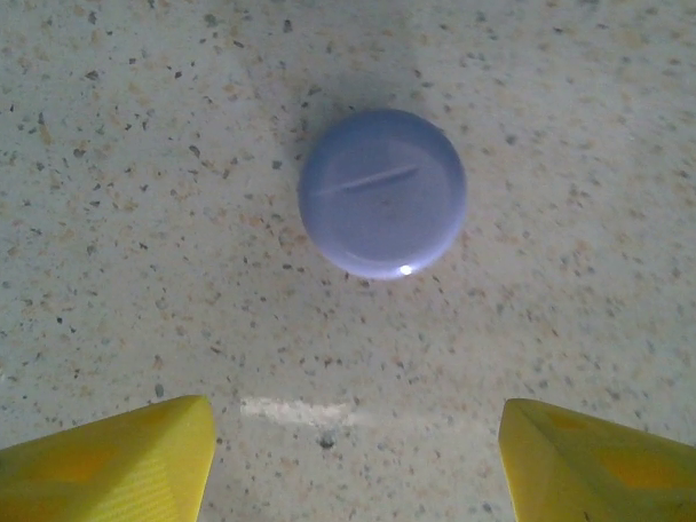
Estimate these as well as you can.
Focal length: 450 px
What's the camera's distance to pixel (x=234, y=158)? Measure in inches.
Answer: 5.5 inches.
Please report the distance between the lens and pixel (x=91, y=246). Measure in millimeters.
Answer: 146 millimeters.
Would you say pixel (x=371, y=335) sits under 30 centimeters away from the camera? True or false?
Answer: True.
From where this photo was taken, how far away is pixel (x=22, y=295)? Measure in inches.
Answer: 5.9 inches.
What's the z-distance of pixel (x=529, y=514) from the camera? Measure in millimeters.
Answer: 76 millimeters.
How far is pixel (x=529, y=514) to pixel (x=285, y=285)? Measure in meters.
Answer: 0.098 meters.
